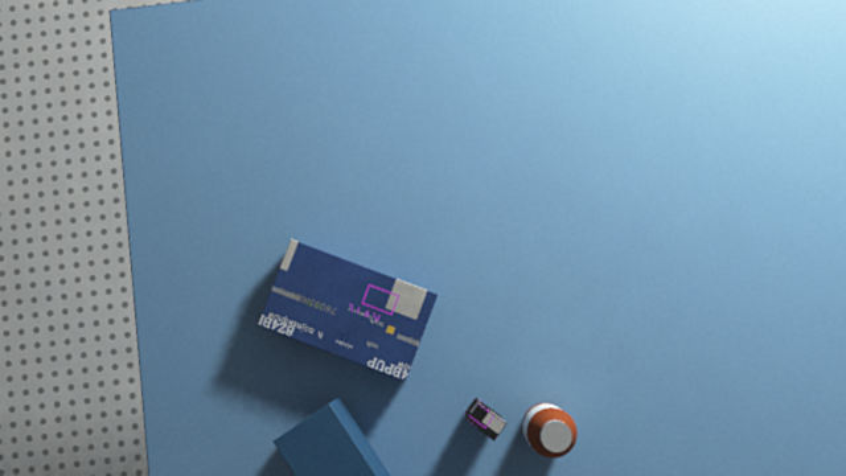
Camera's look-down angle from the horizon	84 degrees
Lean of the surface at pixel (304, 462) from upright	90 degrees
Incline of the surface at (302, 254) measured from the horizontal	0 degrees
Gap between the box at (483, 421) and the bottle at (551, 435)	2.4 centimetres
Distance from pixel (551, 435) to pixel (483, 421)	6.8 centimetres
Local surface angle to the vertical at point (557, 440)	90 degrees
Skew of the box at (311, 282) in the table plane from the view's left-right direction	21 degrees
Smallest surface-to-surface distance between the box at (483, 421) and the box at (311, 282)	7.3 centimetres
